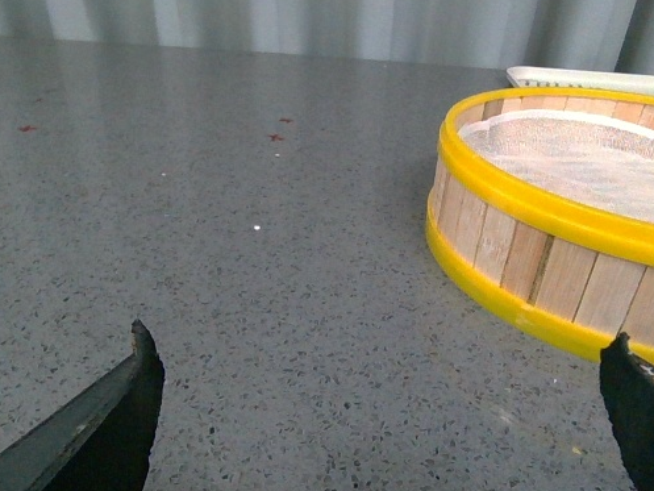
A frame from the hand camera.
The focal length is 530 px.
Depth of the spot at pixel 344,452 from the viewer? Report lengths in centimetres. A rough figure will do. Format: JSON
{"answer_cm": 18}

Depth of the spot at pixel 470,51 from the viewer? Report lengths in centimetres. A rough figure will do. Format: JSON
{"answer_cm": 73}

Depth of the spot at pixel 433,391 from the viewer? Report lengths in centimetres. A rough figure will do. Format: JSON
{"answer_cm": 21}

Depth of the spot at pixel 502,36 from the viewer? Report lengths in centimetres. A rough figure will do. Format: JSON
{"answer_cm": 70}

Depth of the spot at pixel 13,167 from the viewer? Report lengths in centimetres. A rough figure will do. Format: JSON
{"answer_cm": 38}

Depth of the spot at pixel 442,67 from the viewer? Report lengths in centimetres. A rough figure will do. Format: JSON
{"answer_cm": 72}

